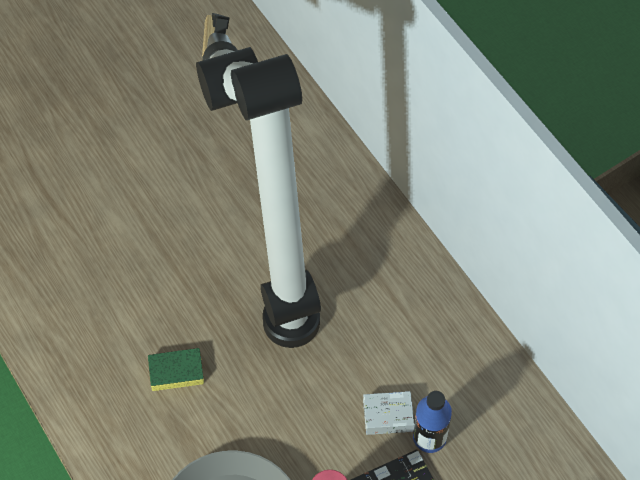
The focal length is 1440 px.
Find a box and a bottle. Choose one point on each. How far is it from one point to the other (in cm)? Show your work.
Box: at (388, 413), depth: about 248.3 cm
Bottle: at (432, 422), depth: about 237.9 cm
Gap across the image: about 6.8 cm
Depth gap = 248.3 - 237.9 = 10.4 cm
Total distance = sqrt(gap across the image^2 + depth gap^2) = sqrt(6.8^2 + 10.4^2) = 12.4 cm
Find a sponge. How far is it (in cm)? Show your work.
Position in the image: (175, 369)
Edge pixels: (149, 373), (201, 366)
Size in pixels = sqrt((201 - 149)^2 + (373 - 366)^2) = 52 px
Real size: about 9.3 cm
Depth = focal length * real size / size in pixels = 1440 * 9.3 / 52 = 257.5 cm
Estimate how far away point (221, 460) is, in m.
2.44
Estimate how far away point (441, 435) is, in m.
2.42
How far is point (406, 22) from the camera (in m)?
2.37
